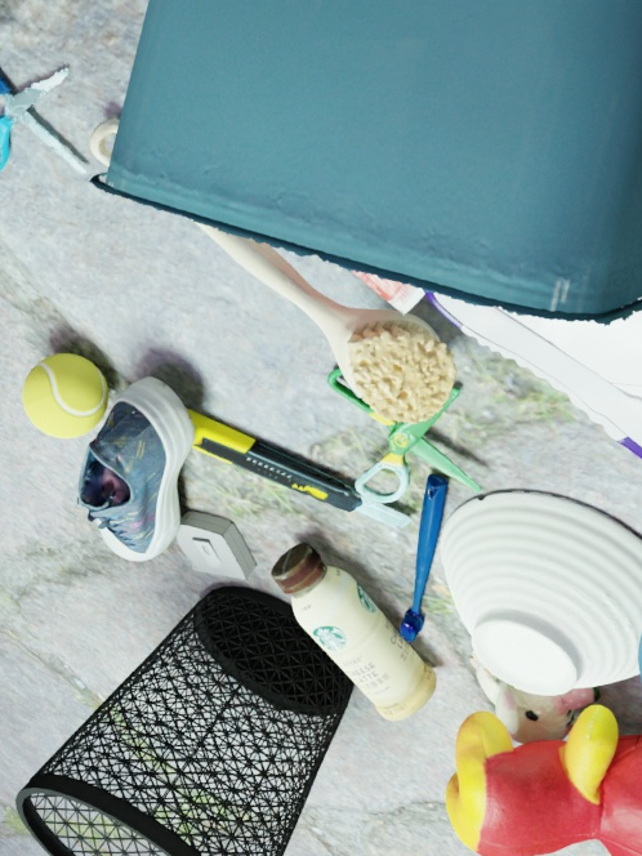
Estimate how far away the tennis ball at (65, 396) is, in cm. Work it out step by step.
Opposite edges: (21, 396), (109, 396)
True size across the view ≈ 6.7 cm
Size in pixels = 109 − 21 = 88 px
Focal length ≈ 1180 px
Depth = focal length × true size ÷ size in pixels = 1180 × 6.7 ÷ 88 = 89.8 cm
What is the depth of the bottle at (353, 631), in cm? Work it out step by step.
Opposite edges: (284, 552), (419, 710)
True size across the view ≈ 16.6 cm
Size in pixels = √((419 − 284)² + (710 − 552)²) = 208 px
Depth = focal length × true size ÷ size in pixels = 1180 × 16.6 ÷ 208 = 94.2 cm
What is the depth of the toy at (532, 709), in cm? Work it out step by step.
Opposite edges: (471, 665), (596, 698)
True size across the view ≈ 9.9 cm
Size in pixels = √((596 − 471)² + (698 − 665)²) = 129 px
Depth = focal length × true size ÷ size in pixels = 1180 × 9.9 ÷ 129 = 90.6 cm
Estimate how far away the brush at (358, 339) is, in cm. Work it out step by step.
Opposite edges: (114, 118), (437, 416)
True size across the view ≈ 26.4 cm
Size in pixels = √((437 − 114)² + (416 − 118)²) = 439 px
Depth = focal length × true size ÷ size in pixels = 1180 × 26.4 ÷ 439 = 71.0 cm
